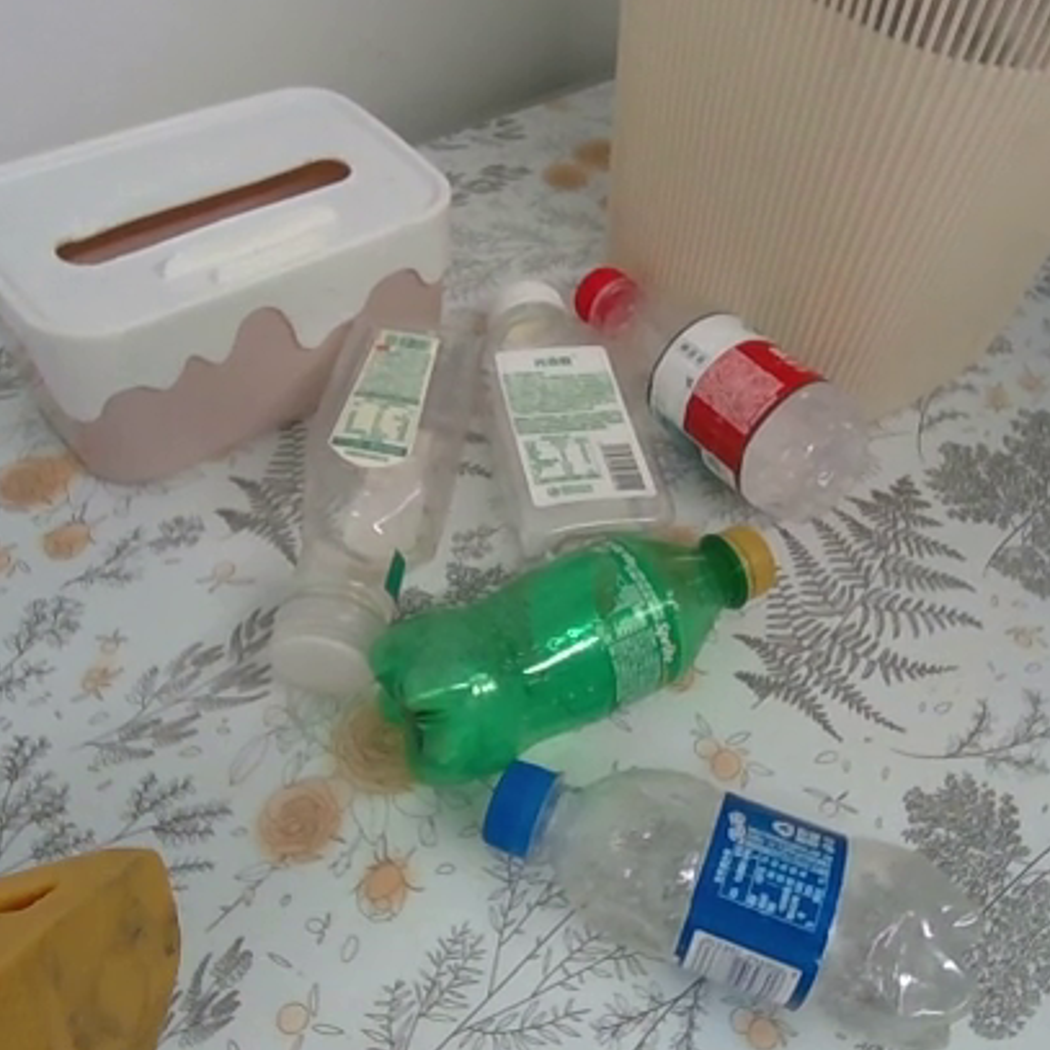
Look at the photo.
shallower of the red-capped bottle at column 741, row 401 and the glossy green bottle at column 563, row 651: glossy green bottle
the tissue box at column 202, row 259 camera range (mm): 407
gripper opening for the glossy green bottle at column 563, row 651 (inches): 2.3
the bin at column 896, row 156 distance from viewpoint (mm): 402
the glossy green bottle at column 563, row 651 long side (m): 0.160
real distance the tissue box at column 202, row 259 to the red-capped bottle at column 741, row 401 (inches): 9.0
